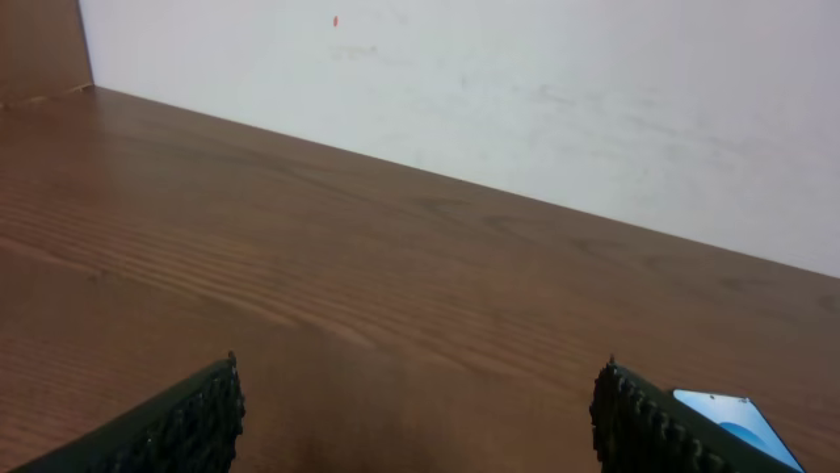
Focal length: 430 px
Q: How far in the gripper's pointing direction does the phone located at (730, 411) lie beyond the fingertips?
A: 16.6 cm
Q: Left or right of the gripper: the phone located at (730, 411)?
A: Right
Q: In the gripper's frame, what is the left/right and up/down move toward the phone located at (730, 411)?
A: Right 24.0 cm / down 19.5 cm
